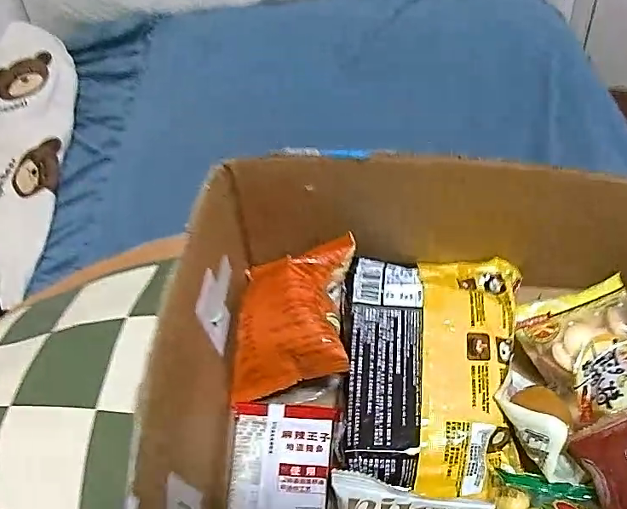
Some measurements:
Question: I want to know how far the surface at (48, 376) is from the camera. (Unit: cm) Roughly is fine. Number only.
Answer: 34

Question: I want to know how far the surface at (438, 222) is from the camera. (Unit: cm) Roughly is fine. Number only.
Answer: 31

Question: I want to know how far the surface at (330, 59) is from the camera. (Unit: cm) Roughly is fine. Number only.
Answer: 115

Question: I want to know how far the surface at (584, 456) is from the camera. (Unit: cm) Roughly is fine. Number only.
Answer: 23

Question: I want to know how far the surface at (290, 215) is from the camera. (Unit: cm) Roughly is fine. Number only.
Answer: 32

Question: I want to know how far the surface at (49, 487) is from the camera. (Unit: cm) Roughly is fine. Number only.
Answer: 28

